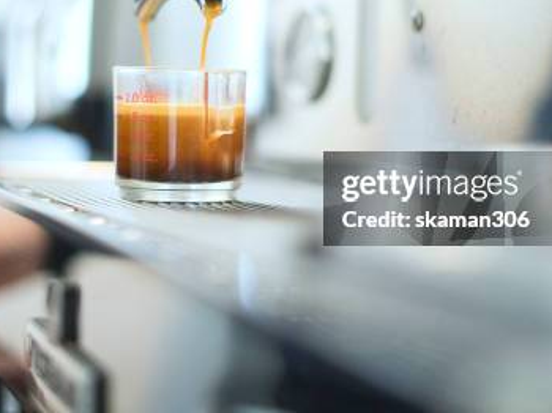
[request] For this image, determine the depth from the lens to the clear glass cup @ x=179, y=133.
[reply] approximately 73.5 cm
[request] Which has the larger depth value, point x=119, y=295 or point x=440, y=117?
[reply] point x=440, y=117
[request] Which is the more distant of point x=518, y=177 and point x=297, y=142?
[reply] point x=297, y=142
